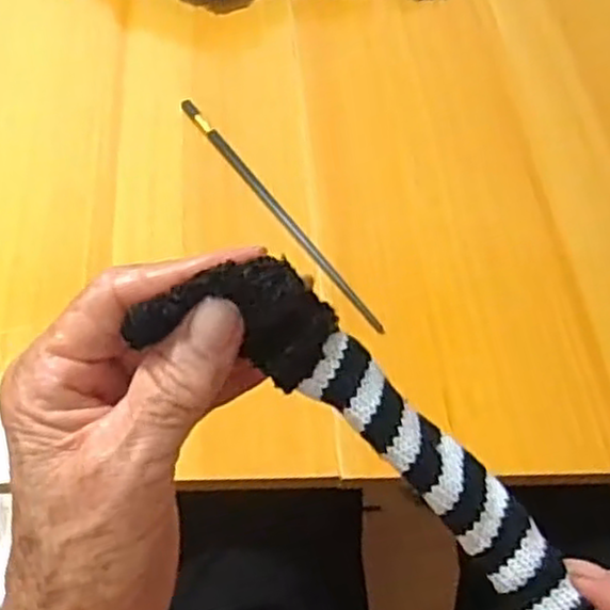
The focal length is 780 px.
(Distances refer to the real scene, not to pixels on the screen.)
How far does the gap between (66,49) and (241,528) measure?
0.414m

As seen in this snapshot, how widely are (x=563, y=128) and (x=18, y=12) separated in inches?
17.65

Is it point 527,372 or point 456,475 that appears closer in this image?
point 456,475

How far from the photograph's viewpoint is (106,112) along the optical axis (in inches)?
22.94

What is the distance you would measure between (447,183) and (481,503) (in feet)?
1.176

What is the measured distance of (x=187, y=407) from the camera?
0.222 meters

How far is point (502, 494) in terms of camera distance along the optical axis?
0.787 feet

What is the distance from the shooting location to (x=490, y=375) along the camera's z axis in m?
0.471

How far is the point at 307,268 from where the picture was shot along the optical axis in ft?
1.650

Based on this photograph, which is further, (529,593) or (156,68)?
(156,68)

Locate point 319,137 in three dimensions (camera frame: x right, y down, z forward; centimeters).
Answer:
(0.9, -12.0, 57.1)

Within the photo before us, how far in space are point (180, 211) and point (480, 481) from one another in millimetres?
339

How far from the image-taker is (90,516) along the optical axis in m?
0.210

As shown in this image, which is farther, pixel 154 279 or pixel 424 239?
pixel 424 239

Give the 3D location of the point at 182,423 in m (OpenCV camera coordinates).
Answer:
(-0.035, 0.034, 0.222)

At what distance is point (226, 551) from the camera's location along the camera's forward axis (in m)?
0.441

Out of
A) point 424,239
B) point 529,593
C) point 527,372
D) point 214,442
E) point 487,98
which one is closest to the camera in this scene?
point 529,593

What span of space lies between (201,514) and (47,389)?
0.235 meters

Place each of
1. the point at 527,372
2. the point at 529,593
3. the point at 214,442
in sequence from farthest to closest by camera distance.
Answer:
the point at 527,372
the point at 214,442
the point at 529,593

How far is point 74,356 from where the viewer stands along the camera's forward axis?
22.9 cm

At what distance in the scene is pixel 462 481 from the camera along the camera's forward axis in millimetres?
235

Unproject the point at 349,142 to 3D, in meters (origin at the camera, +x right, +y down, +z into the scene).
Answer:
(0.030, -0.116, 0.570)

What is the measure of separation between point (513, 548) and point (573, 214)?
35.6 centimetres
